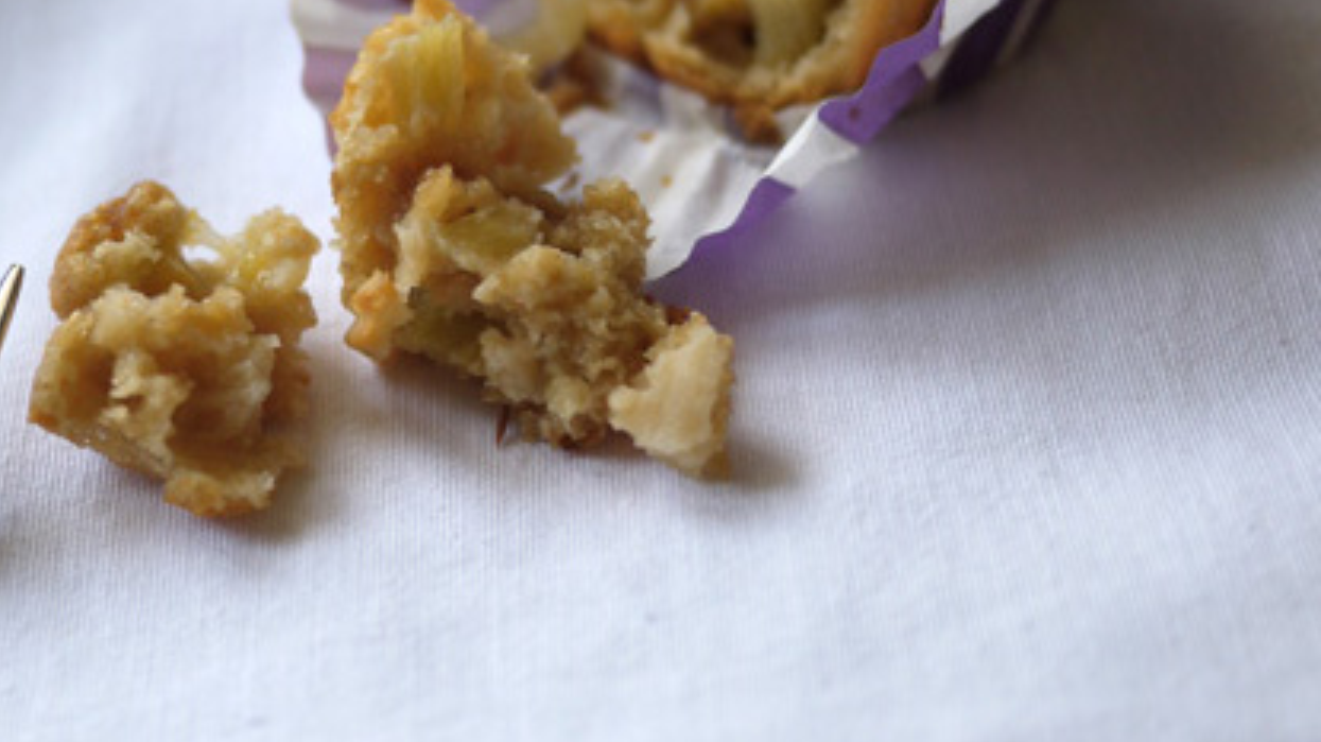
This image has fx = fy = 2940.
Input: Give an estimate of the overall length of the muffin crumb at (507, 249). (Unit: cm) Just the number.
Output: 3.8
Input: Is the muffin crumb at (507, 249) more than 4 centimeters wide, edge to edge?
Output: No
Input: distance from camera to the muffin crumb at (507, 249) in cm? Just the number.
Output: 20.8
